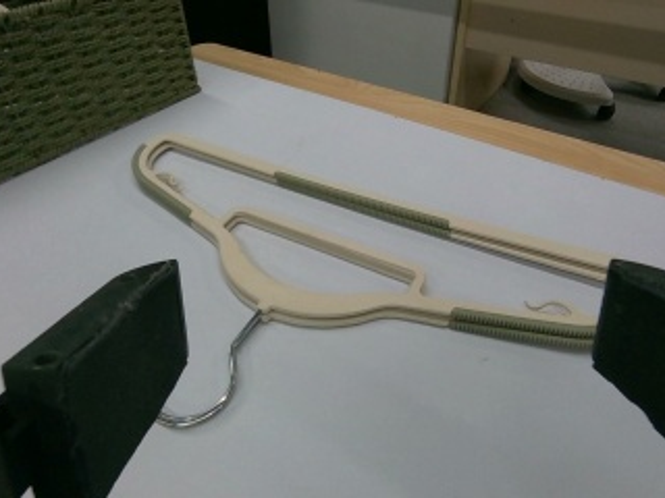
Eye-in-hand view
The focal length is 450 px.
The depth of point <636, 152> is 1.48 metres.
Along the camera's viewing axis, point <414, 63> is 1.51 metres out.
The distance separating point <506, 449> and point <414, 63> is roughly 1.50 metres.
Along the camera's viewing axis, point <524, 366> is 0.24 metres out.
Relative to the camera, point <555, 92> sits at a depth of 1.67 metres.
